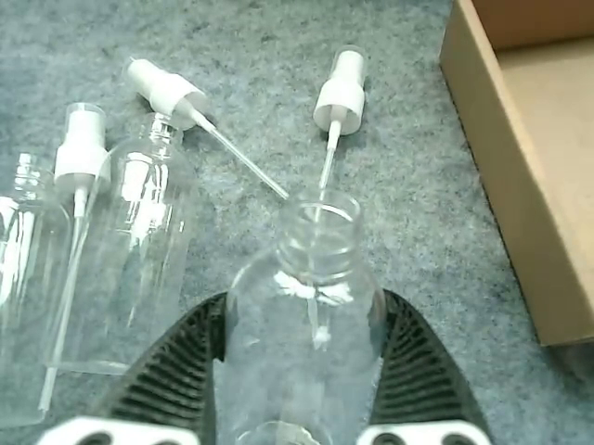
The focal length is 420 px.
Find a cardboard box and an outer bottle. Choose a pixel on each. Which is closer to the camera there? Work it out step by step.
Cardboard box: pixel (518, 57), depth ≈ 22.1 cm
Outer bottle: pixel (139, 226), depth ≈ 18.8 cm
Depths: 18.8 < 22.1
Answer: outer bottle
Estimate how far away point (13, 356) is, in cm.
17.6
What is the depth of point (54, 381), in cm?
17.2
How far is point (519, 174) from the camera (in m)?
0.160
